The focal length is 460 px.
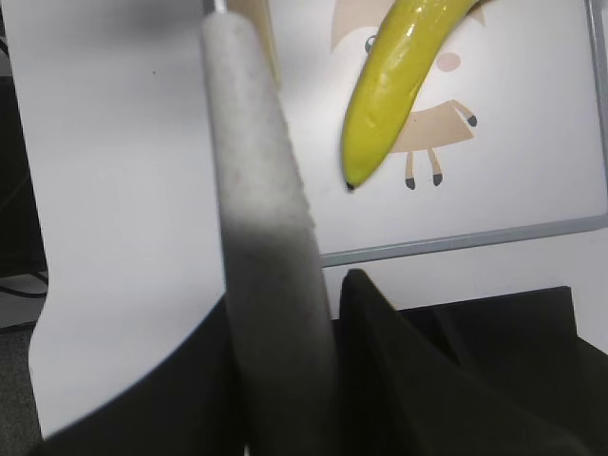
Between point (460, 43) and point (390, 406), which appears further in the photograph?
point (460, 43)

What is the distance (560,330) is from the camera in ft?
0.909

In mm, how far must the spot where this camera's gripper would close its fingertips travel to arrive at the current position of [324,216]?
163

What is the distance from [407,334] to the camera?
0.286ft

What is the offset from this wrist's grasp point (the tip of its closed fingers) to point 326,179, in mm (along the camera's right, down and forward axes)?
(14, -45, 160)

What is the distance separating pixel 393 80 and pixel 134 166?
0.546 feet

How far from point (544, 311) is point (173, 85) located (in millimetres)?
262

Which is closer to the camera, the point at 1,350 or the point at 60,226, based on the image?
the point at 60,226

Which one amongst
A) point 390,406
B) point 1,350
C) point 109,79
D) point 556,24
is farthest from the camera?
point 1,350

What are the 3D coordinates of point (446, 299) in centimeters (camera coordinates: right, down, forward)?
(8.6, 5.4, 28.6)

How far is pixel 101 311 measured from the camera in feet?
0.992

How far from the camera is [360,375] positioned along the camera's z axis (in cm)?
9.4

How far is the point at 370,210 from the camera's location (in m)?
0.280

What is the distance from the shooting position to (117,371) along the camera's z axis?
305 millimetres

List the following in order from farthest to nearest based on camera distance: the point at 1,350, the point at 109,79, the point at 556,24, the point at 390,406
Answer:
the point at 1,350, the point at 109,79, the point at 556,24, the point at 390,406

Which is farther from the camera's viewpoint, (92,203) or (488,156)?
(92,203)

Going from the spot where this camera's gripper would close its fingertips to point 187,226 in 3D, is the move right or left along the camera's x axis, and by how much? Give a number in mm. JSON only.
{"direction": "left", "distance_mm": 73}

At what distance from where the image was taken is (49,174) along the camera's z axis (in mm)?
298

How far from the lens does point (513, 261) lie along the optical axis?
0.281 m

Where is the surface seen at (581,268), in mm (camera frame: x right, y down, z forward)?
(163, 34, 278)

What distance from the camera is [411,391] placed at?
69 mm

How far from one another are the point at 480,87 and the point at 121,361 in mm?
279

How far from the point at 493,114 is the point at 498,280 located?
99 mm

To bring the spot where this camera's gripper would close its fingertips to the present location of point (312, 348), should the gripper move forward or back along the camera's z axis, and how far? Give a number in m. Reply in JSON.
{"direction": "back", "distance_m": 0.038}

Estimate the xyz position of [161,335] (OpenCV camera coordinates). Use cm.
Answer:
(-9.2, 8.0, 30.1)

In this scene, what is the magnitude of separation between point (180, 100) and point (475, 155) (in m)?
0.180

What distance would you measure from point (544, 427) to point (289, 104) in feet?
0.791
